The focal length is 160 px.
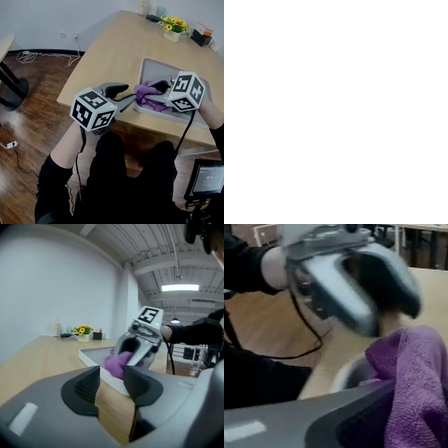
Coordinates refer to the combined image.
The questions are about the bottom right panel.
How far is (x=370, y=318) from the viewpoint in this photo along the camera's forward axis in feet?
0.386

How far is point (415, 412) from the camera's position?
7.8 centimetres

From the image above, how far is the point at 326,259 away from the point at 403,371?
0.402 feet

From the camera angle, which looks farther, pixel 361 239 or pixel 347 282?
pixel 361 239

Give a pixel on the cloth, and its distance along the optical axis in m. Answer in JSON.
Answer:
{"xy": [417, 389], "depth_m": 0.085}

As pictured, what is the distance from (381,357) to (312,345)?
136.6 centimetres

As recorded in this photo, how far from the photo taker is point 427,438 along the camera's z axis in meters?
0.073

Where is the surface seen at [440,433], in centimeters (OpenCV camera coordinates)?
(5.0, 5.8, 7.5)

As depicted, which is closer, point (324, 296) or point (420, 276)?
point (324, 296)

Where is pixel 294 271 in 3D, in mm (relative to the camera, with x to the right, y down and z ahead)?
(-45, -63, 173)

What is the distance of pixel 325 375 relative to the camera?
18.0 centimetres

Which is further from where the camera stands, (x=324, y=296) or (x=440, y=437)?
(x=324, y=296)

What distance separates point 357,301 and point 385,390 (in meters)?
0.066

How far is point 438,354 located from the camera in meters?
0.096

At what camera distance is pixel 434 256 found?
1.138 metres

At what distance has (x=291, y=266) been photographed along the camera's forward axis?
17.1 centimetres

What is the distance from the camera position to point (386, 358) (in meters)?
0.120

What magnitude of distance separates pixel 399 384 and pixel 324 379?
3.85 inches
